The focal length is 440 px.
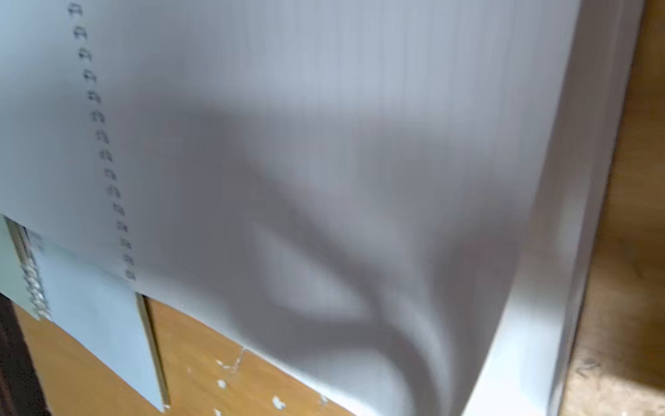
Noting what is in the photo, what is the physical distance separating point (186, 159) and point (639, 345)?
0.17 meters

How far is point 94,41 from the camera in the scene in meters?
0.22

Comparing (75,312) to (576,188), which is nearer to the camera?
(576,188)

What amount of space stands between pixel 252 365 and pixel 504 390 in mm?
131

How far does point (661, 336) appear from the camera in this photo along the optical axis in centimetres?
8.6

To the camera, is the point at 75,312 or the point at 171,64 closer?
the point at 171,64

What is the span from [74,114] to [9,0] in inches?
2.43

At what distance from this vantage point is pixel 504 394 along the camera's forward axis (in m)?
0.12

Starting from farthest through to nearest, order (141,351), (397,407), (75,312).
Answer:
(75,312)
(141,351)
(397,407)

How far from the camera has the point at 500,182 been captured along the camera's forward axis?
0.10m

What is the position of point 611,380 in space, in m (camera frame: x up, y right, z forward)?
(-0.039, 0.068, 0.095)

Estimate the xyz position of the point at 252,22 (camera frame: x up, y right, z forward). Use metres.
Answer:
(0.051, -0.023, 0.148)

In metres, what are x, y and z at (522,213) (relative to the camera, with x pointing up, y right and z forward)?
(-0.001, 0.046, 0.101)

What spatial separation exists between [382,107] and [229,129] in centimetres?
6.5

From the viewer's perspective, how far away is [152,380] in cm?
28.9

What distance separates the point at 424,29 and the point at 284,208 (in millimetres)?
70

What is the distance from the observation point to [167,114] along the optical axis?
0.19 m

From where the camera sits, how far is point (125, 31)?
20.0 centimetres

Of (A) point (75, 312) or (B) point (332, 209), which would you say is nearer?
(B) point (332, 209)

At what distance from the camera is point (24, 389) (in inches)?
24.69

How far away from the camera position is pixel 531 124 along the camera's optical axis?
0.10m

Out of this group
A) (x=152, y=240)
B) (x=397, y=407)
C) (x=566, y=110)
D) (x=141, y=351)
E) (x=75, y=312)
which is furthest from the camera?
(x=75, y=312)
